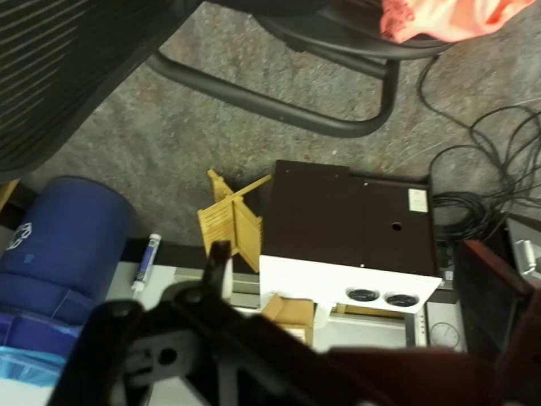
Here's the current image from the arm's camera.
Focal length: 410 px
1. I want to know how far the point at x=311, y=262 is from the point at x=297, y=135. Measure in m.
0.47m.
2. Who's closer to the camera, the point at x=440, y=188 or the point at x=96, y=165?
The point at x=440, y=188.
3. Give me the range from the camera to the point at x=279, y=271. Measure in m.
1.48m.
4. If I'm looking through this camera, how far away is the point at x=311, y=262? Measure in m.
1.40m.
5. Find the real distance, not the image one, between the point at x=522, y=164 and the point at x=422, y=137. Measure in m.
0.38m.
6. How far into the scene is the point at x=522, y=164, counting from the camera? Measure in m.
1.49m.
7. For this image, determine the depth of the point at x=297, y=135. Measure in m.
1.53m.
